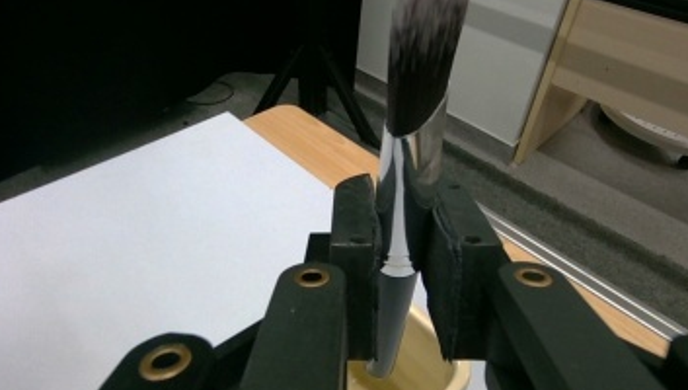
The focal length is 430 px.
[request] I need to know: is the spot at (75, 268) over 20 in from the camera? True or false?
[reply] False.
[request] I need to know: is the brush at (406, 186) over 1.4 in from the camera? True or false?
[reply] True.
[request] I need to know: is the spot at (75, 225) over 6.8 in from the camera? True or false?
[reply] True.
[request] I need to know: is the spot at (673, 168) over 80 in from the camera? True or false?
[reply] False.
